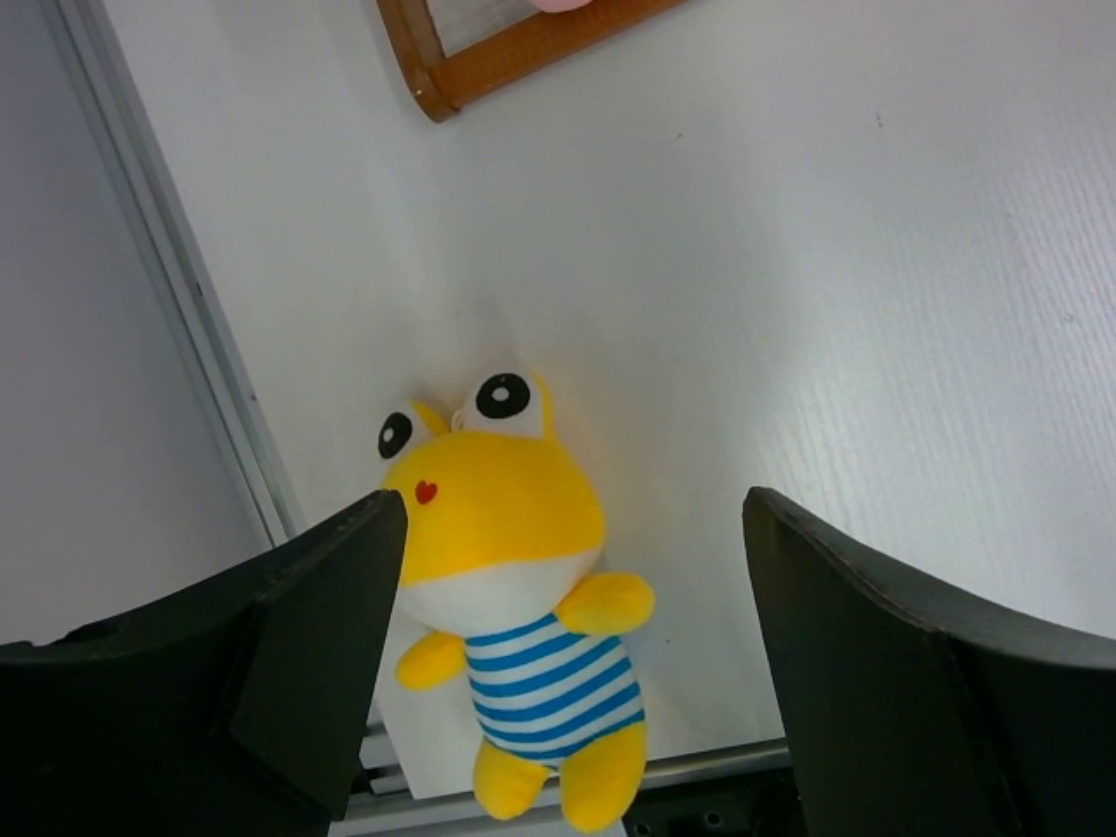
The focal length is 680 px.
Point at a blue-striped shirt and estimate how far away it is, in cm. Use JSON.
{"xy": [551, 687], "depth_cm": 29.4}
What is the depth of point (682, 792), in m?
0.366
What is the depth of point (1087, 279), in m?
0.283
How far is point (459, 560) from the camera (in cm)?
28.0
